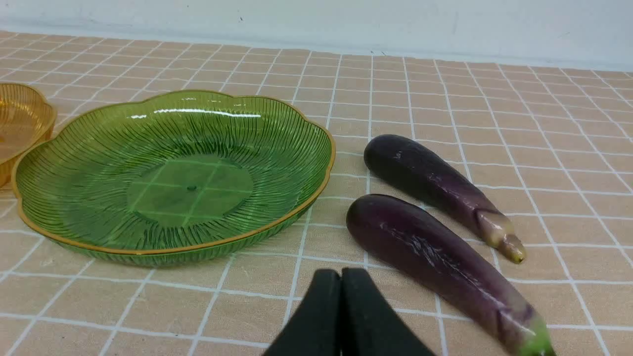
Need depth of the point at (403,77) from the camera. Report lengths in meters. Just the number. 0.641
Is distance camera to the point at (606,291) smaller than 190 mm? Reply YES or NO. NO.
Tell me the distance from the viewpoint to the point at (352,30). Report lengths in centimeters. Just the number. 71.8
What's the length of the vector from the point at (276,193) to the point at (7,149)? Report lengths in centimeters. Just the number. 26.6
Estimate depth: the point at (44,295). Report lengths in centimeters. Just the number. 29.0
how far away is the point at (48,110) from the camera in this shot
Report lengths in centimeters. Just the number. 44.2
